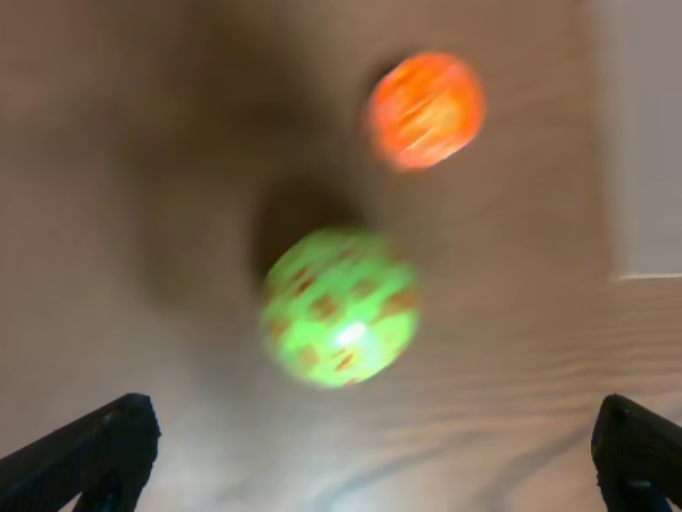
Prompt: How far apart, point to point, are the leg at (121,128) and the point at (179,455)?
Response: The camera can't see the leg from here.

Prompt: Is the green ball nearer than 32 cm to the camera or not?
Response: yes

